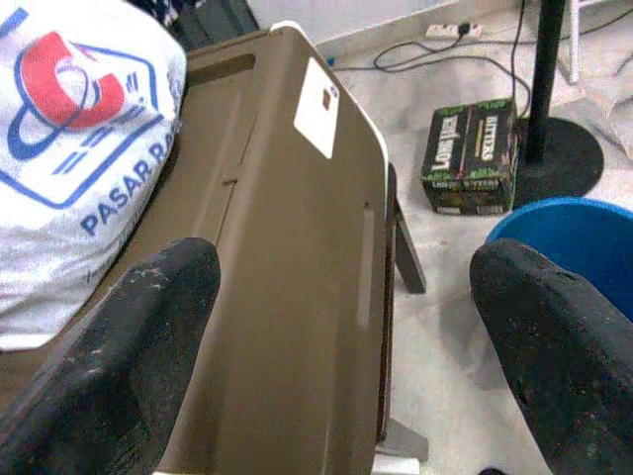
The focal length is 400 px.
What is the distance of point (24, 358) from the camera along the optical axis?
301 millimetres

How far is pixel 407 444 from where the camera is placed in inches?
24.22

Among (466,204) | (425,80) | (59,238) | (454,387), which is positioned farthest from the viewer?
(425,80)

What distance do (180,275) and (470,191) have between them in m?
0.903

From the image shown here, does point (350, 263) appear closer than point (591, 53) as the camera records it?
Yes

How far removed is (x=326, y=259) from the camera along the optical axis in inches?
12.78

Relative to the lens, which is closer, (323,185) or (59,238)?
(59,238)

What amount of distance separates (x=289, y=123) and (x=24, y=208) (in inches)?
7.58

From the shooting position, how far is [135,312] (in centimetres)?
6.3

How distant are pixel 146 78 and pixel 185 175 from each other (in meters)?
0.081

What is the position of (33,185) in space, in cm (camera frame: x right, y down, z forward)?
(-18.3, -3.5, 25.7)

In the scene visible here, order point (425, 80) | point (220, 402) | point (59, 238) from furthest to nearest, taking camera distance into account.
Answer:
point (425, 80) → point (59, 238) → point (220, 402)

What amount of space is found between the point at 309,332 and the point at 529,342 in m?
0.220

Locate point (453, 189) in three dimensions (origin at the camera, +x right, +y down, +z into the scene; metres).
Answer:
(0.304, -0.113, 0.909)

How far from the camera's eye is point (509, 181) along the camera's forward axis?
34.11 inches

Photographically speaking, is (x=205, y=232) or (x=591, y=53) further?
(x=591, y=53)

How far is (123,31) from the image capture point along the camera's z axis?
32.9cm

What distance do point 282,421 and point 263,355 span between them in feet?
0.136

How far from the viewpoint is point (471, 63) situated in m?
1.213

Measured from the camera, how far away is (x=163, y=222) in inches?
12.46

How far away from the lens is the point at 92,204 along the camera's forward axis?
0.907 ft

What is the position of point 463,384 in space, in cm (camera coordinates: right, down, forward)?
(28.7, 28.8, 79.8)

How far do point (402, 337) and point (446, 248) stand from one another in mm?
237
